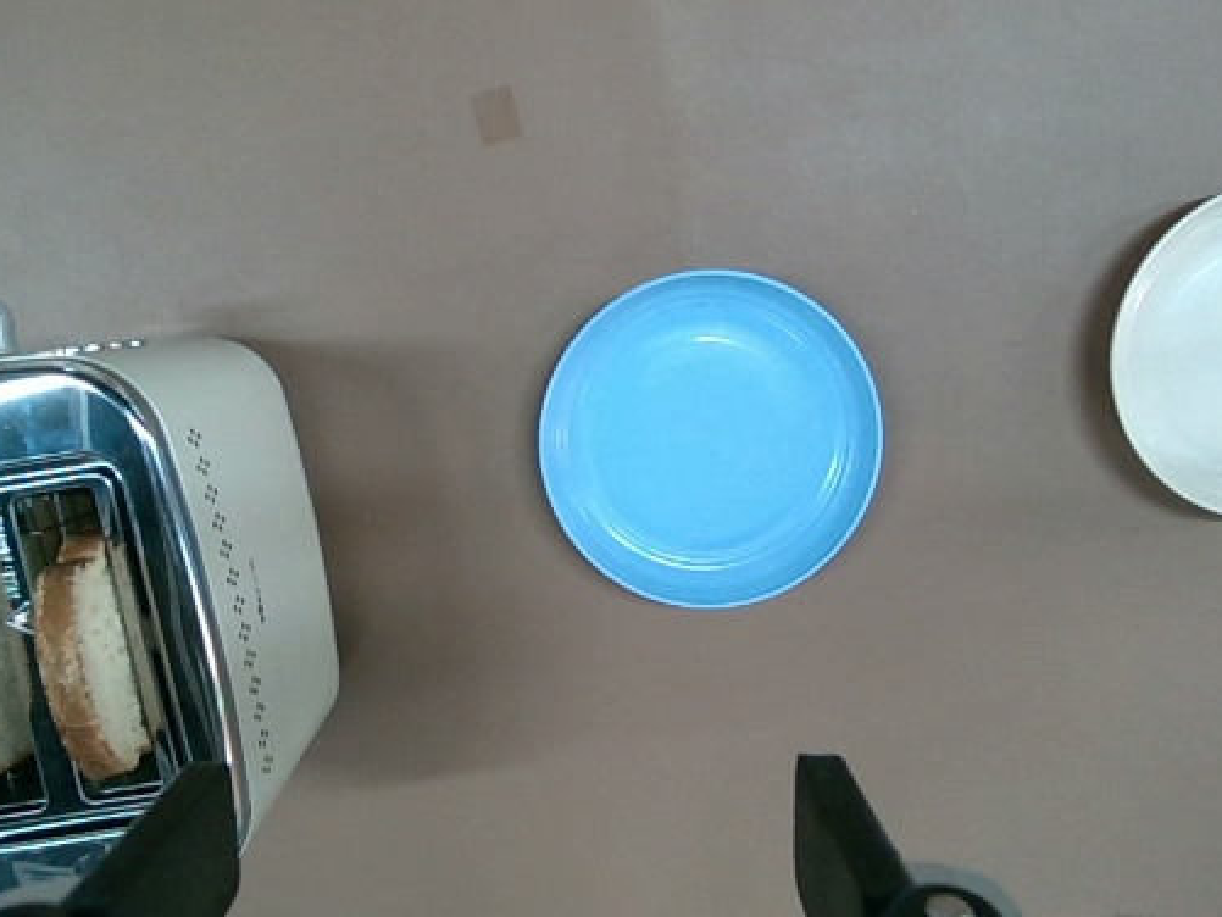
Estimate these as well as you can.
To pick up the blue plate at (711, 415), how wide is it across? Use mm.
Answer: about 199 millimeters
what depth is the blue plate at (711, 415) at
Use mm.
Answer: about 561 millimeters
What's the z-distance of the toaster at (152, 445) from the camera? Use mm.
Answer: about 391 millimeters
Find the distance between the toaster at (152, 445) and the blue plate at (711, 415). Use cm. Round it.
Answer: about 31 centimeters
